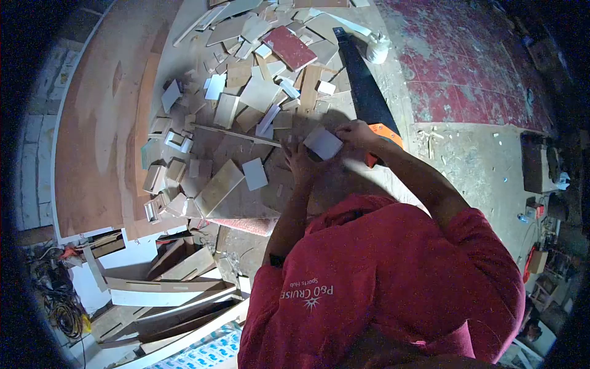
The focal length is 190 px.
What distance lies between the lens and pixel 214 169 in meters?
0.61

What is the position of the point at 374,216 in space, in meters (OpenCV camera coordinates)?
(0.124, 0.045, 0.319)

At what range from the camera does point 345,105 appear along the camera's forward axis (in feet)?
1.71

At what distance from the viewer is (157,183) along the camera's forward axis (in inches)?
23.41

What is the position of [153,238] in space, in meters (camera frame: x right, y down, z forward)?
(-1.197, 0.374, 1.097)

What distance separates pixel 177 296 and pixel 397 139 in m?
1.78

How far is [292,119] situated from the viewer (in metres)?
0.54

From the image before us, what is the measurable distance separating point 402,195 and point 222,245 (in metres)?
1.46

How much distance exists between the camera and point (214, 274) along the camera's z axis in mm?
1442

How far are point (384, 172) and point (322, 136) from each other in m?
0.21

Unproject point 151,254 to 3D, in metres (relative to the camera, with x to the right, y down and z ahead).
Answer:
(-1.282, 0.532, 1.123)

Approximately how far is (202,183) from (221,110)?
0.882 ft

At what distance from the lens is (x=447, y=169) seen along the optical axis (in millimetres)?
1105

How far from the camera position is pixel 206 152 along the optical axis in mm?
609

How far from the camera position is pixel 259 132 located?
0.56m

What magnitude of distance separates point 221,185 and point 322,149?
362 mm

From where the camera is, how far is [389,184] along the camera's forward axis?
52.6 cm
